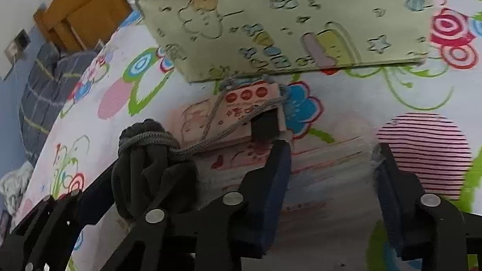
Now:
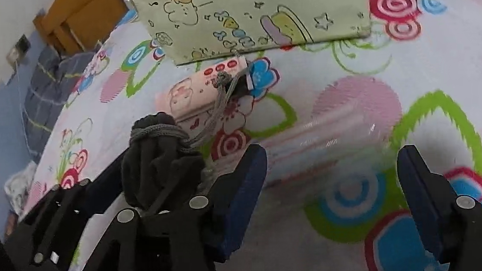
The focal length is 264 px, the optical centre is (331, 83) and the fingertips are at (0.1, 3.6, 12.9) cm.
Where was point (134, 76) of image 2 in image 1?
[138, 90]
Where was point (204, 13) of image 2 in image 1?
[231, 24]
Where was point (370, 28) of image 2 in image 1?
[427, 53]
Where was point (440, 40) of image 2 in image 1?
out of view
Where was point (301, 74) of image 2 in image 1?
[349, 106]
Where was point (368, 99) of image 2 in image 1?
[432, 139]
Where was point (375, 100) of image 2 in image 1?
[440, 141]
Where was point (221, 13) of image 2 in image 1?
[253, 26]
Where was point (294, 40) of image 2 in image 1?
[340, 63]
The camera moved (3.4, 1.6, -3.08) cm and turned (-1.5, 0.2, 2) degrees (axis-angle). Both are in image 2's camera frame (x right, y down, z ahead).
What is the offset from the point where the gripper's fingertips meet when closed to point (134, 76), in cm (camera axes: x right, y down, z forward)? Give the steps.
Match in image 1: (138, 90)
Lens distortion: too large to triangulate
Estimated depth ≈ 24.1 cm
Right of the camera ≈ -22.6 cm
Down from the camera ≈ -0.8 cm
Offset = (right, down, depth) - fingertips = (-22.6, -0.8, 24.1) - (0.1, 3.6, 12.9) = (-22.7, -4.4, 11.2) cm
Between the fingers? no
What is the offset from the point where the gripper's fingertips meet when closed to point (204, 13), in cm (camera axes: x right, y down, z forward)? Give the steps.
Match in image 1: (231, 24)
Lens distortion: too large to triangulate
Estimated depth ≈ 18.2 cm
Right of the camera ≈ -9.8 cm
Down from the camera ≈ -5.4 cm
Offset = (right, down, depth) - fingertips = (-9.8, -5.4, 18.2) - (0.1, 3.6, 12.9) = (-9.9, -9.0, 5.3) cm
Between the fingers? no
